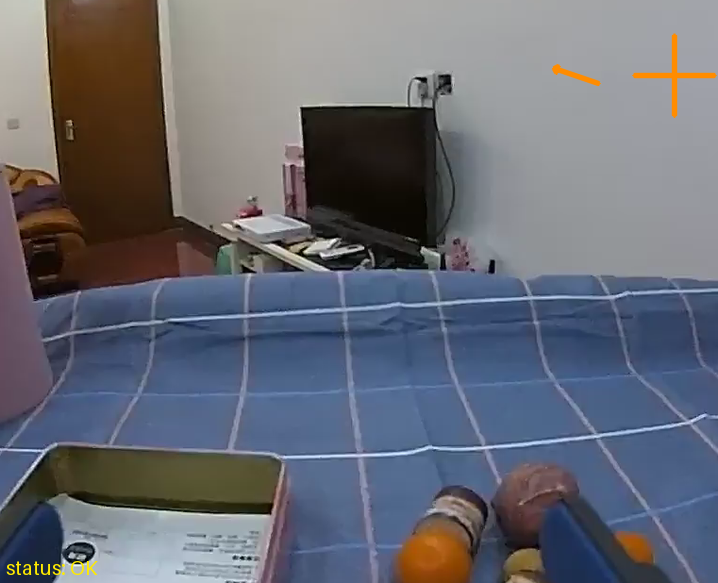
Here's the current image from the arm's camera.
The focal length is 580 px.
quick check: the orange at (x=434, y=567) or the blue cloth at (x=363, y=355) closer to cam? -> The orange is in front.
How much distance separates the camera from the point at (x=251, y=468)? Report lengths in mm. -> Its depth is about 308 mm.
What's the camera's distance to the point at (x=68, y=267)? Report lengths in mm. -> Around 3072 mm.
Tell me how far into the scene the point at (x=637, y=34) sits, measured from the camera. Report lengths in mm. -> Depth: 1175 mm.
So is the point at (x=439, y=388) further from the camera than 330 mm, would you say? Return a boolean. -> true
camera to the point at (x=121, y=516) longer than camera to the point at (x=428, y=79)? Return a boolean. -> false
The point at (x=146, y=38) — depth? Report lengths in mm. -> Maybe 4021 mm.
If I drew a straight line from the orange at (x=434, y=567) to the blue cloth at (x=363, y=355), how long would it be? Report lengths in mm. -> approx 267 mm
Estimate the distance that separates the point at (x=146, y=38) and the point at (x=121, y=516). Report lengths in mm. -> Estimated: 4543 mm.
